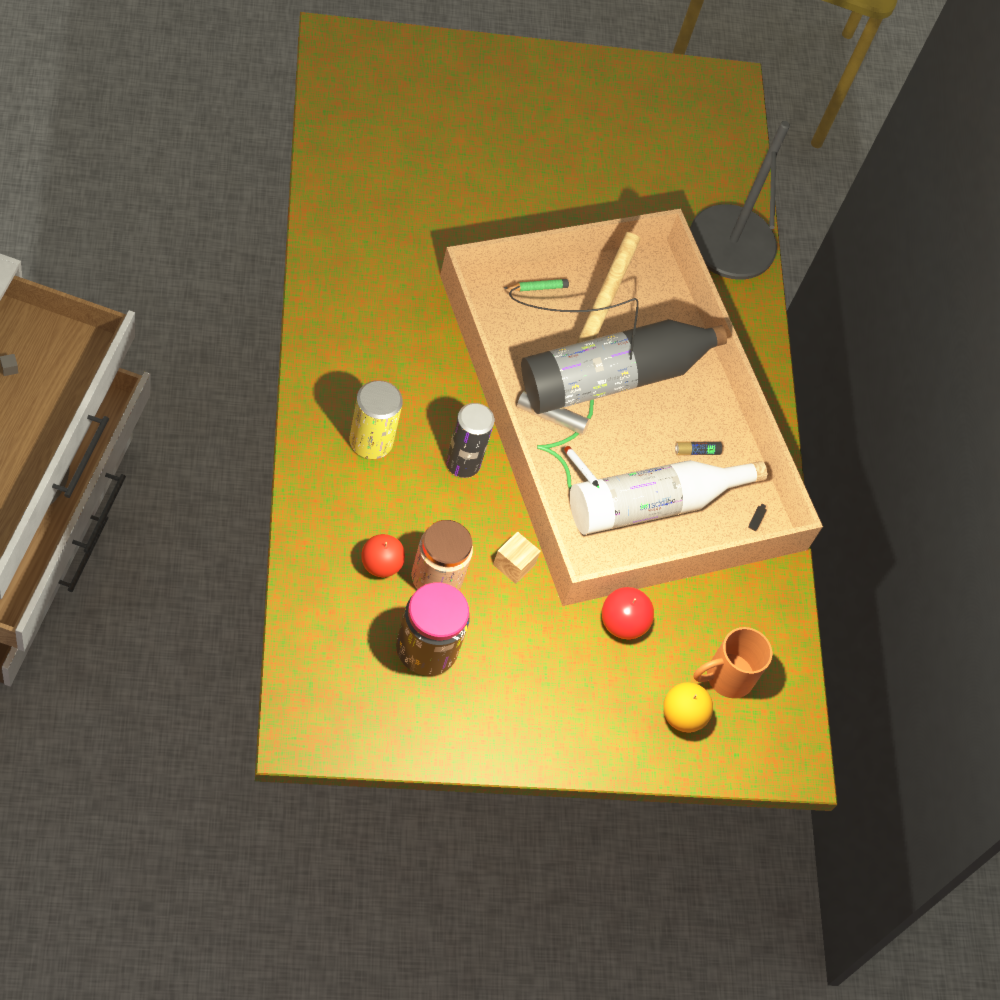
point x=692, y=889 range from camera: 3.49 m.
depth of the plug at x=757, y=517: 2.85 m.
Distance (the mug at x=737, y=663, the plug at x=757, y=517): 0.25 m.
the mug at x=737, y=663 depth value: 2.73 m.
